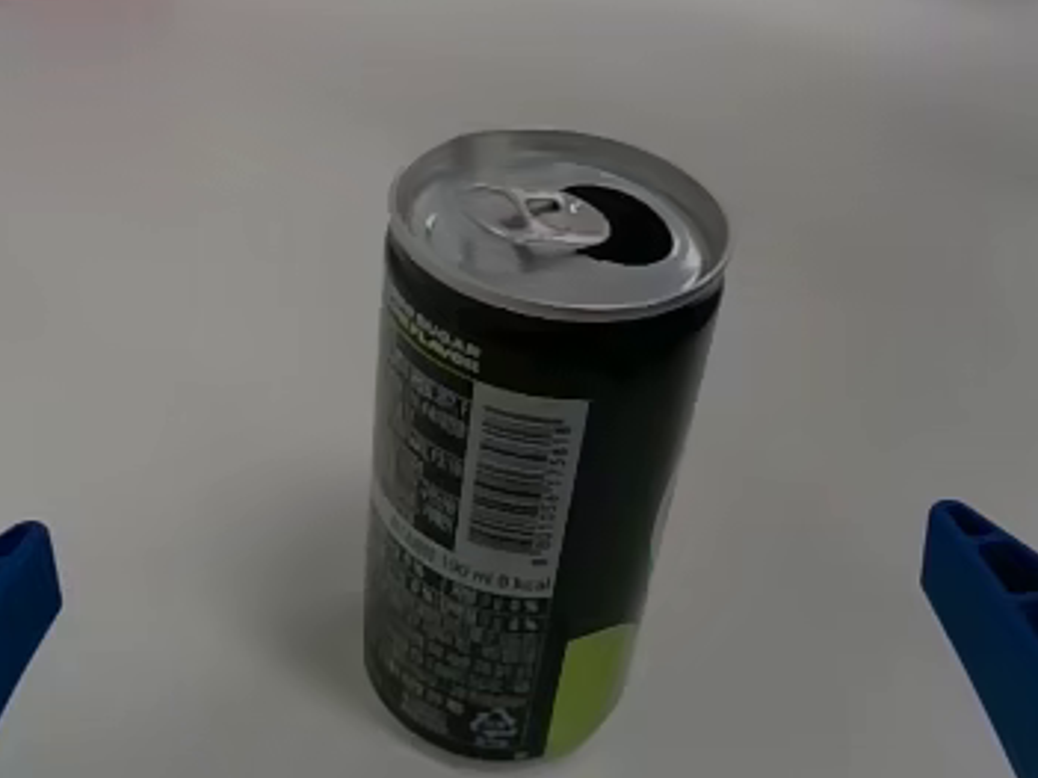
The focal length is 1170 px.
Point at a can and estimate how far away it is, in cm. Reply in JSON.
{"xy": [542, 353], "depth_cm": 16.1}
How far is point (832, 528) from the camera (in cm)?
26.8
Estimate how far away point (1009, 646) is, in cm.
12.5
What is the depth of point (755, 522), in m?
0.267
